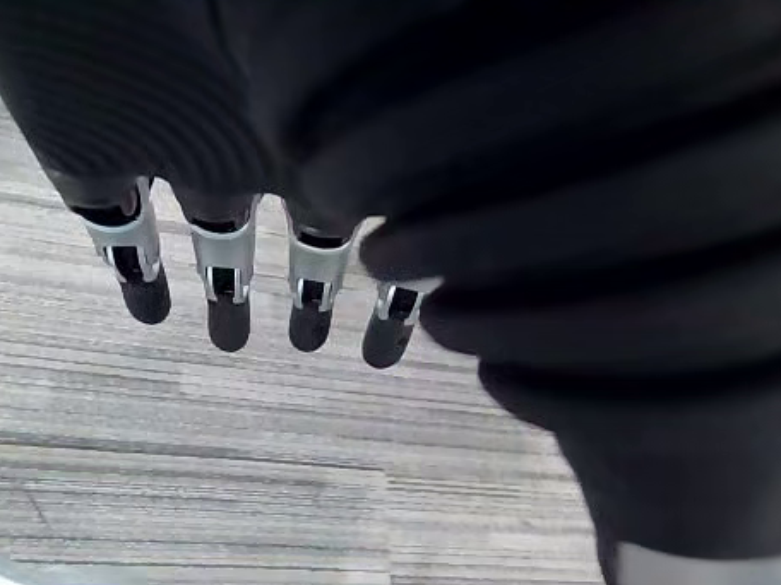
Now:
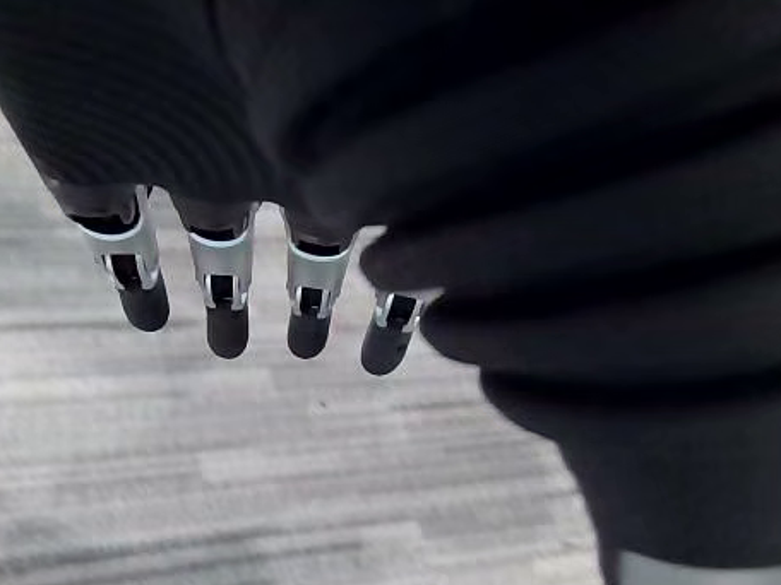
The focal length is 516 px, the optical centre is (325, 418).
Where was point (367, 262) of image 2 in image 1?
on the gripper
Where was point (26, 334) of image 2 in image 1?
[25, 209]
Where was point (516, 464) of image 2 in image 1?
[495, 437]
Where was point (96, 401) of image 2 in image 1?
[85, 291]
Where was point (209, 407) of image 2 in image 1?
[199, 321]
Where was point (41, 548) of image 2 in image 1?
[5, 423]
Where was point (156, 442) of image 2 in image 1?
[139, 344]
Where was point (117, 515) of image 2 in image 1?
[86, 407]
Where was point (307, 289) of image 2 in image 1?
on the gripper
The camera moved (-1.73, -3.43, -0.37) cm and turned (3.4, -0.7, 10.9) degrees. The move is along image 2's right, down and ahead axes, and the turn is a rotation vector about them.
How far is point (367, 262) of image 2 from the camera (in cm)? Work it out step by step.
Same point in image 1: it moves with the camera, so can't triangulate
Depth ~ 6.7 cm
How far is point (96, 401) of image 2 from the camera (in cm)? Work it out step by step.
Same point in image 1: (85, 291)
Lens distortion: small
Without the rotation = (85, 291) rotated by (-3.4, 0.7, -10.9) degrees = (78, 370)
Parallax in y = 370 - 401 = -31 px
Pixels from centre = 370 - 418 = -48 px
Depth = (focal length * move down - pixels from centre * move ahead) / parallax = (516 * (-3.43) - (-48) * (-0.37)) / (-31) = (-1769.88 - 17.76) / (-31) = -1787.64 / (-31) = 57.7 cm
